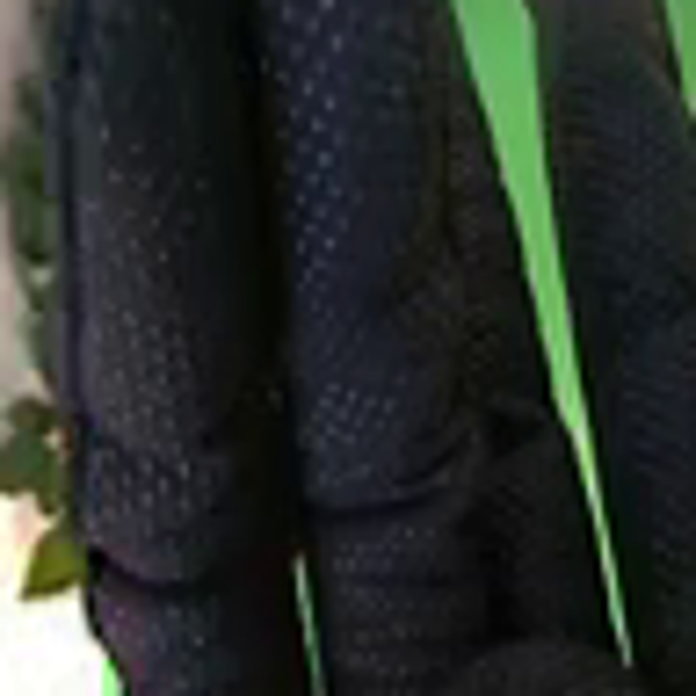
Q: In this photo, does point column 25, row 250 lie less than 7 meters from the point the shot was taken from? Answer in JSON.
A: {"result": true}
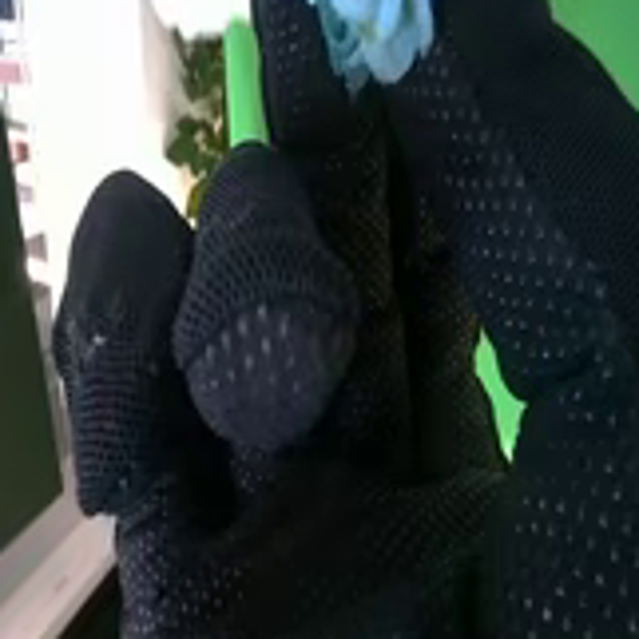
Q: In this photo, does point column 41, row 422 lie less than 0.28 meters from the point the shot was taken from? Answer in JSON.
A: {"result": false}
